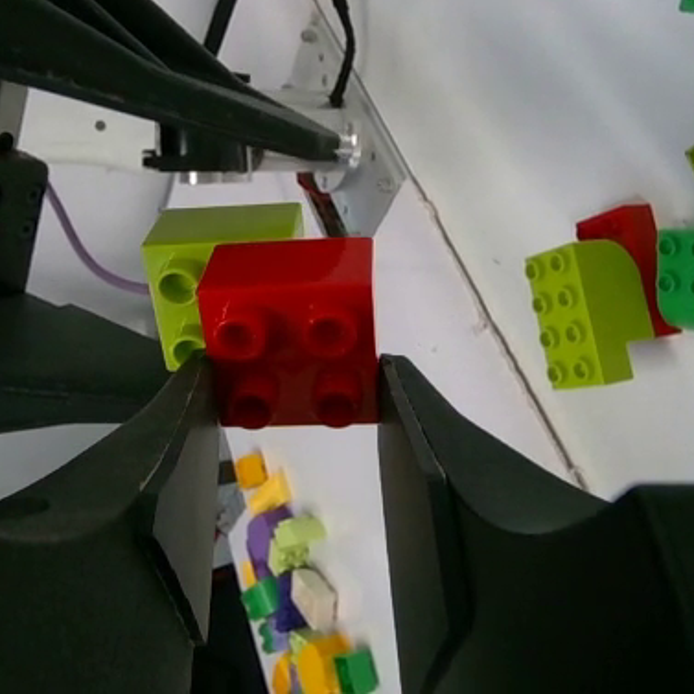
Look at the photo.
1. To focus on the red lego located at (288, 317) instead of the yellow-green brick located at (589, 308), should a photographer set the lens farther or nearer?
nearer
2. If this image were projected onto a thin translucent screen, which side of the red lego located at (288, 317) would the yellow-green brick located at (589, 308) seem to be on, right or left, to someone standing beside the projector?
right
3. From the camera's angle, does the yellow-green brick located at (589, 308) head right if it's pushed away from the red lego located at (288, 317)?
yes
